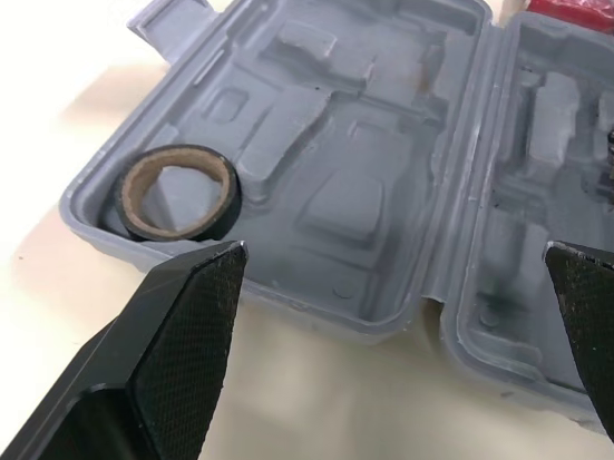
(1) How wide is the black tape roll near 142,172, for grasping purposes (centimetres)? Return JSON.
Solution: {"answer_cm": 4.2}
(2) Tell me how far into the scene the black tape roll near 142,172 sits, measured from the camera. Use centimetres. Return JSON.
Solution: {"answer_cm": 15.8}
